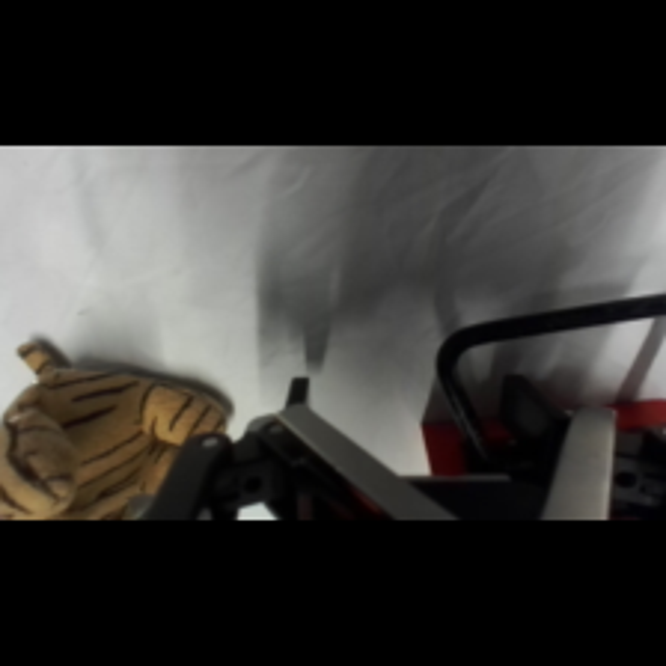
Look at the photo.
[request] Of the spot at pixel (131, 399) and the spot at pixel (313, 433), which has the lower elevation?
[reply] The one that's lower is the spot at pixel (131, 399).
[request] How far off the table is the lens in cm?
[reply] The lens's height over the table is 15.5cm.
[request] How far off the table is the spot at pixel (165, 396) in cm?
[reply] Measured up from the table, the spot at pixel (165, 396) is at 1.6cm.
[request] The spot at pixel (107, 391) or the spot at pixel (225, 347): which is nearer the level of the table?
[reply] The one that's lower is the spot at pixel (225, 347).
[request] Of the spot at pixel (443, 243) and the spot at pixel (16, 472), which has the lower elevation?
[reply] The one that's lower is the spot at pixel (443, 243).
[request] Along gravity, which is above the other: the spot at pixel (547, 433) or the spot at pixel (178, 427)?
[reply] The one that's higher is the spot at pixel (547, 433).
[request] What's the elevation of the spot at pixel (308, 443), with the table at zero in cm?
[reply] Measured up from the table, the spot at pixel (308, 443) is at 8.0cm.
